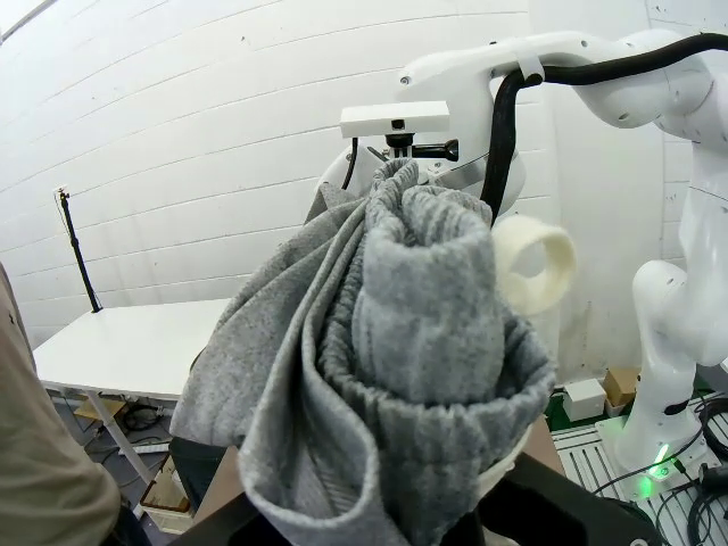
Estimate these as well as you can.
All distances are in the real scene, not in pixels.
The straight-line distance between the point at (589, 247) and the point at (622, 346) is 0.57 meters.
The distance between the lens and the point at (716, 216) is 0.44 meters.
Between the point at (121, 296) and the point at (167, 42), the one that lies farther from the camera is the point at (121, 296).
The point at (622, 346) lies at roughly 1.70 meters from the camera.
The distance from the camera to the point at (589, 247) is 1.57 meters.
The point at (204, 59) has a depth from the camera of 1.46 meters.
